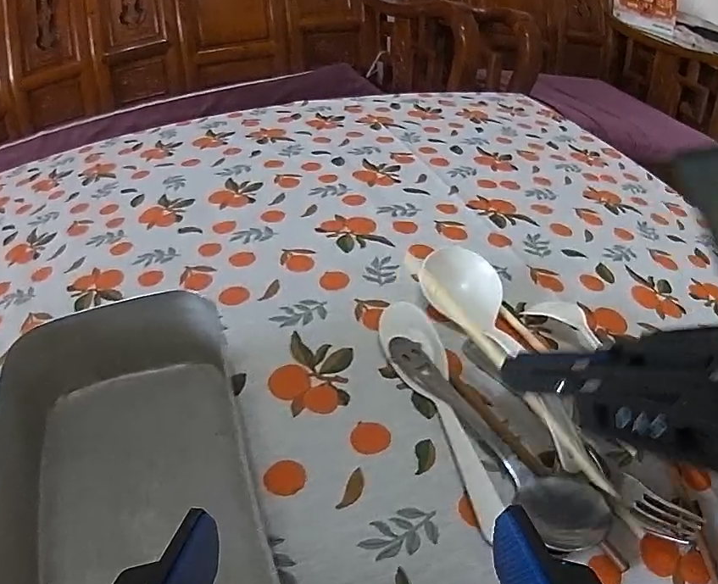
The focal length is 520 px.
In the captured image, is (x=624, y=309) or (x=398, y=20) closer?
(x=624, y=309)

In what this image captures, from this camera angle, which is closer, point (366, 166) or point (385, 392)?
point (385, 392)

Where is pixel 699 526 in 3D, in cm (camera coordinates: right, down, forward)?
(18.3, 11.6, 21.2)

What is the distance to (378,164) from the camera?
53.3cm

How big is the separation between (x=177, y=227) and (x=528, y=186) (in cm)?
34.0

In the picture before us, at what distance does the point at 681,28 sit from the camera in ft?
4.693

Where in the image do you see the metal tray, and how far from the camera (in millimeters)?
(130, 452), 249 millimeters

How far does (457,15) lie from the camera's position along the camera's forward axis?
80.2 cm

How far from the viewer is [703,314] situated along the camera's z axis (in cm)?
35.7

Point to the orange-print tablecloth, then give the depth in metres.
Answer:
(359,214), 0.447 metres

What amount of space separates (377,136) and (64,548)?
0.531 m

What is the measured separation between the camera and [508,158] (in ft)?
1.854

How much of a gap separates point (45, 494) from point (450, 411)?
0.226 meters

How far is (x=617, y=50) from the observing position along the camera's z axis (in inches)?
54.95

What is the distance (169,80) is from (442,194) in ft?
3.258

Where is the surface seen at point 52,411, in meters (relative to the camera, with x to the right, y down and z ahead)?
(-0.184, 0.064, 0.267)

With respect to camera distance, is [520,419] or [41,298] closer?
[520,419]

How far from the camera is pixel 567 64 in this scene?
1432 mm

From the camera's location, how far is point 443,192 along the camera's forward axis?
0.485 metres
